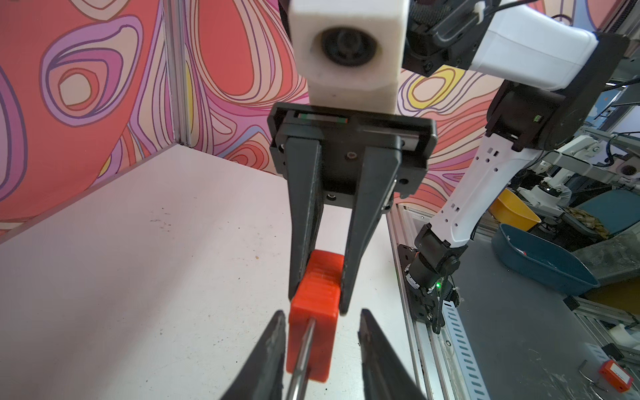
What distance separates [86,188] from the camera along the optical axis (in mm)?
509

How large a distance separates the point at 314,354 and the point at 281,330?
0.76 inches

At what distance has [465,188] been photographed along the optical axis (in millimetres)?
386

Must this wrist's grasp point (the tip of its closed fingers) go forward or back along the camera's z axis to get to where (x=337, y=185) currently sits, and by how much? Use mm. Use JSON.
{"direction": "forward", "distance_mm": 68}

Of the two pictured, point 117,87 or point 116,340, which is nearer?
point 116,340

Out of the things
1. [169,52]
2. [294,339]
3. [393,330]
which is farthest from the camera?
[169,52]

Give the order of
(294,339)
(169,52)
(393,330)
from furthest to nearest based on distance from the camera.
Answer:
(169,52), (393,330), (294,339)

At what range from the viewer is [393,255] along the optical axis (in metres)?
0.585

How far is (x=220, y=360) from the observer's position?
318 millimetres

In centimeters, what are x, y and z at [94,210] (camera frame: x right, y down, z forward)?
(-46.0, 2.6, 45.2)

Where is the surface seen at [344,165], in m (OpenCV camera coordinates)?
(0.014, -0.018, 0.142)

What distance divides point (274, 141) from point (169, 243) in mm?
413

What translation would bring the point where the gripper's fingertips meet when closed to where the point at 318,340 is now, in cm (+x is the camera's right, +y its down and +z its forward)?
(-0.1, 0.6, 0.1)

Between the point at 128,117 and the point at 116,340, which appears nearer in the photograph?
the point at 116,340

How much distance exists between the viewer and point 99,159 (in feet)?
1.711

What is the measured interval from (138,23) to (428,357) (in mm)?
915

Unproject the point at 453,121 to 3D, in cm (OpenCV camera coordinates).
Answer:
(37.4, -19.8, 63.8)

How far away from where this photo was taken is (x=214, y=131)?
75.3 centimetres

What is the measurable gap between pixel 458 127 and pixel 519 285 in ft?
1.461

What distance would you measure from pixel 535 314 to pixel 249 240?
0.712m

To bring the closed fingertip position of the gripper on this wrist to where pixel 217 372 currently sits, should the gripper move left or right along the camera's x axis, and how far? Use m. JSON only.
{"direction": "left", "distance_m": 0.143}

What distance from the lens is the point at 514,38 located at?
21.7 cm

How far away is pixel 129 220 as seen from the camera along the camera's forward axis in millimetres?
453

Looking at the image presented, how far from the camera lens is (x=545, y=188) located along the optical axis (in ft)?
3.572

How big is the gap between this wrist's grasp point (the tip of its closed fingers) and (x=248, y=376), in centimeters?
3.6

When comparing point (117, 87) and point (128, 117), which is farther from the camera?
point (128, 117)

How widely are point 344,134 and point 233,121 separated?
27.43 inches
